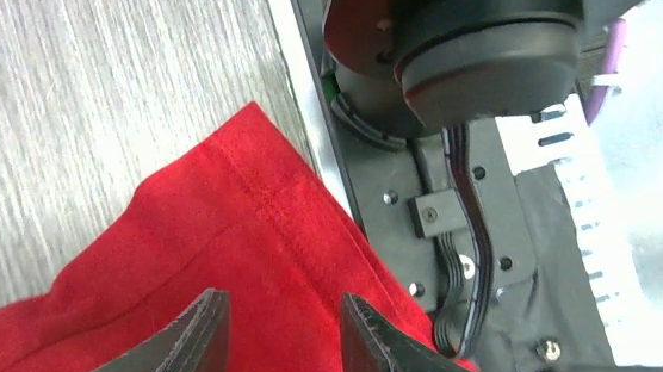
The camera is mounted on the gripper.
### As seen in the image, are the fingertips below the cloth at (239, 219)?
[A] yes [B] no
[A]

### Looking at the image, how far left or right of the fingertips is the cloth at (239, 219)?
Left: 0.019 meters.

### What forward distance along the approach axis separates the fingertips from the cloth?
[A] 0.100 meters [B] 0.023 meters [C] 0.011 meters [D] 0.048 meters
[D]

